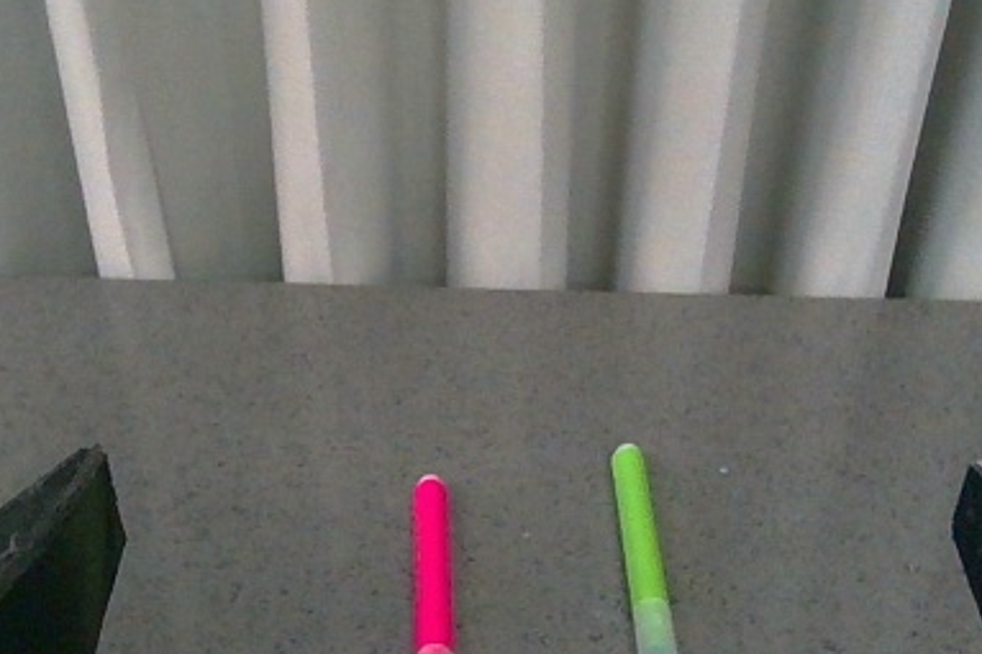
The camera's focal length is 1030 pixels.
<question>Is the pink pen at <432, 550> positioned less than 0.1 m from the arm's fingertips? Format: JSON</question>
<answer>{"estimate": false}</answer>
